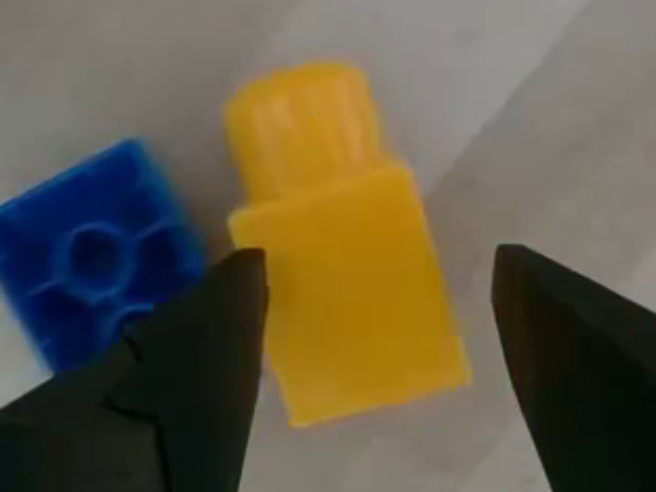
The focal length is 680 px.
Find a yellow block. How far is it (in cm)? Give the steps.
Pixel: (337, 259)
Edges: (280, 69), (382, 405)
Size in pixels = sqrt((382 - 280)^2 + (405 - 69)^2) = 351 px
Real size: about 5.7 cm
Distance = focal length * real size / size in pixels = 680 * 5.7 / 351 = 11.0 cm
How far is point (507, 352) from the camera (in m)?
0.098
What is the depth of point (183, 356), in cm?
7.0
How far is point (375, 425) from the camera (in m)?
0.142
